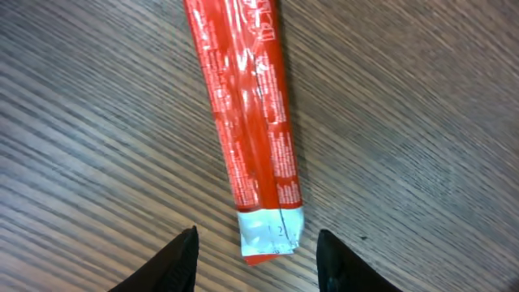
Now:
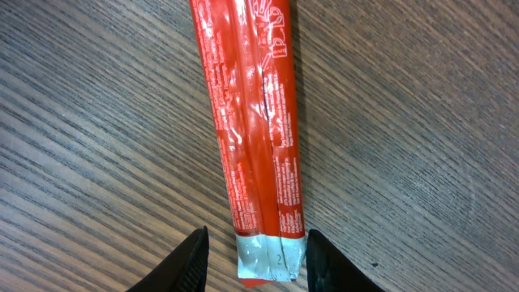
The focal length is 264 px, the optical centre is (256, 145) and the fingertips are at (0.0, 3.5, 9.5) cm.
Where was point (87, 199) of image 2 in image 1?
[91, 186]
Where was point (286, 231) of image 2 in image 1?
[285, 203]
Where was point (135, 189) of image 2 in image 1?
[136, 174]
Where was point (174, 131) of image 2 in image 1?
[170, 117]
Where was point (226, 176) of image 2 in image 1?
[225, 155]
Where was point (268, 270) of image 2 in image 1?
[271, 243]
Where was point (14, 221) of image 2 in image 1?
[23, 210]
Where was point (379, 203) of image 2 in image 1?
[365, 178]
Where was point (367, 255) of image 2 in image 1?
[356, 229]
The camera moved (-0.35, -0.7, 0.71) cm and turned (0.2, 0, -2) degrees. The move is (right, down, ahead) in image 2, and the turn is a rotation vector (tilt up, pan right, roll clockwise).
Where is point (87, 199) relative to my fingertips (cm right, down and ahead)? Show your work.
In image 1: (91, 186)
Lens distortion: small
Without the rotation = (91, 186) rotated by (-0.2, 0, 2) degrees = (90, 181)
Parallax in y = 181 - 199 = -18 px
Pixels from centre = 181 - 145 = 36 px
Depth = (focal length · move down - pixels from centre · move ahead) / parallax = (264 · (-0.7) - 36 · 0.71) / (-18) = (-184.8 - 25.56) / (-18) = -210.36 / (-18) = 11.7 cm
Right of the camera = (x - centre x) · depth / focal length = (87 - 256) · 11.7 / 264 = -7.5 cm
Down from the camera = (y - centre y) · depth / focal length = (199 - 145) · 11.7 / 264 = 2.4 cm
Offset = (right, down, depth) - fingertips = (-7.5, 2.4, 11.7) - (0.0, 3.5, 9.5) = (-7.5, -1.1, 2.2) cm
Between the fingers? no
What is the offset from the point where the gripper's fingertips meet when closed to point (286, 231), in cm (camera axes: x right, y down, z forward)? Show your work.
In image 1: (285, 203)
Lens distortion: small
Without the rotation = (285, 203) rotated by (-0.2, 0, 2) degrees = (283, 205)
Parallax in y = 205 - 231 = -26 px
Pixels from centre = 205 - 145 = 60 px
Depth = (focal length · move down - pixels from centre · move ahead) / parallax = (264 · (-0.7) - 60 · 0.71) / (-26) = (-184.8 - 42.6) / (-26) = -227.4 / (-26) = 8.7 cm
Right of the camera = (x - centre x) · depth / focal length = (286 - 256) · 8.7 / 264 = 1.0 cm
Down from the camera = (y - centre y) · depth / focal length = (231 - 145) · 8.7 / 264 = 2.8 cm
Offset = (right, down, depth) - fingertips = (1.0, 2.8, 8.7) - (0.0, 3.5, 9.5) = (1.0, -0.7, -0.8) cm
Between the fingers? yes
